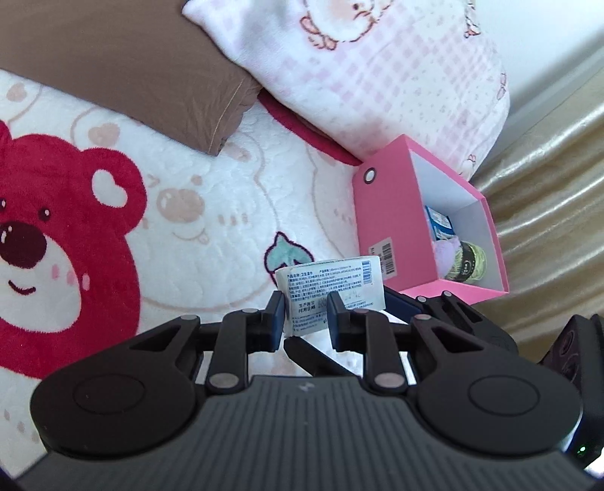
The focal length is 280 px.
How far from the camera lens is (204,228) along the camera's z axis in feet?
0.84

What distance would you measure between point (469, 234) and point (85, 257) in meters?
0.61

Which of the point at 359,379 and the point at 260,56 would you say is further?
the point at 260,56

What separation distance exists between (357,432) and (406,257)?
279mm

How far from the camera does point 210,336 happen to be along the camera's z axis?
0.09 m

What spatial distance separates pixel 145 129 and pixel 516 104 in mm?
1022

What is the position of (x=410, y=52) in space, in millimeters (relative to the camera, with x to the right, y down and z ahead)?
(149, -256, 319)

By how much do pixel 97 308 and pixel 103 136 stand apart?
0.535 feet

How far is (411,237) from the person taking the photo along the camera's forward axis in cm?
30.3

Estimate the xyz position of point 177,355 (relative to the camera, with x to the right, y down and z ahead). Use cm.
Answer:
(-3.6, 3.4, 6.8)

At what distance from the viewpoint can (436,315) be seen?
179 mm

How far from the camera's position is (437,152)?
0.46 meters

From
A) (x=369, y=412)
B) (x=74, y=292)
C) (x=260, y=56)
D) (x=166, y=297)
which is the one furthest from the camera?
(x=260, y=56)

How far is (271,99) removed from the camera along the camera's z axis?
0.37 metres

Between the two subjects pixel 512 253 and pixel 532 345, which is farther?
pixel 512 253

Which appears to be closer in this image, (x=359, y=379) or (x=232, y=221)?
(x=359, y=379)

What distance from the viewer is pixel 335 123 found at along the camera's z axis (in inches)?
13.89

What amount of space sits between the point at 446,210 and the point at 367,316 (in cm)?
52.0

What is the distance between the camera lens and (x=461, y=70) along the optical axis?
37.7cm

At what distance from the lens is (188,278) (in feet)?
0.75

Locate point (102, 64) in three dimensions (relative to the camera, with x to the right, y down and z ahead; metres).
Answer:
(-0.198, -0.165, 0.184)

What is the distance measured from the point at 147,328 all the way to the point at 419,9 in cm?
47.7

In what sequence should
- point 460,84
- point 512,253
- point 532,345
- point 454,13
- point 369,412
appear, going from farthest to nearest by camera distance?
point 512,253 → point 532,345 → point 460,84 → point 454,13 → point 369,412
